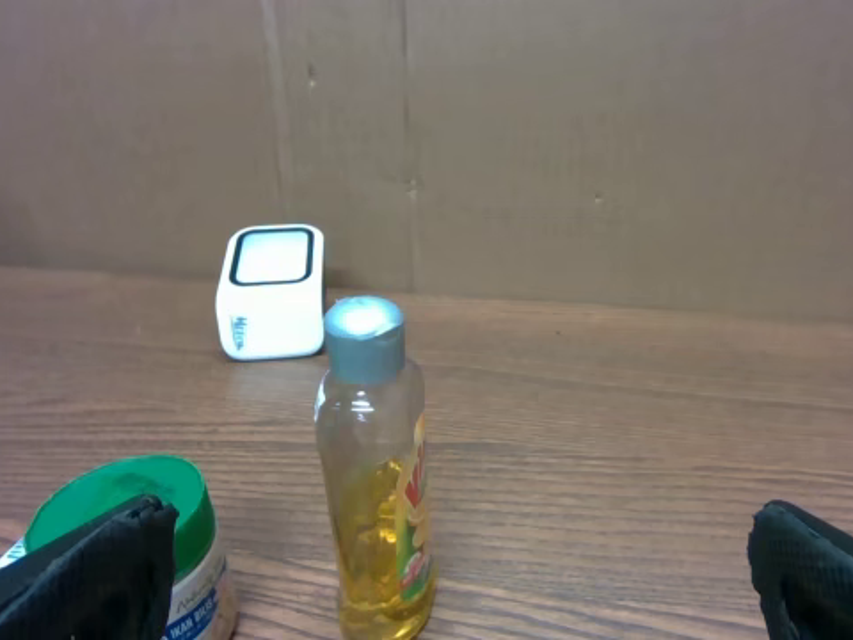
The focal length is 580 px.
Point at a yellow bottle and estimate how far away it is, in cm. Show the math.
Position in the image: (368, 400)
Opposite edges: (324, 471), (423, 465)
Size in the image = sqrt((423 - 324)**2 + (471 - 465)**2) = 99 px
Real size ~ 4.1 cm
Depth = focal length * real size / size in the image = 580 * 4.1 / 99 = 24.0 cm
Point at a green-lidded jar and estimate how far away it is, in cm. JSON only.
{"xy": [164, 477], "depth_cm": 25.3}
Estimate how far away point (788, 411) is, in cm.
44.9
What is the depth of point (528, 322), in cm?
58.9
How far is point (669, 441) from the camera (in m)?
0.413
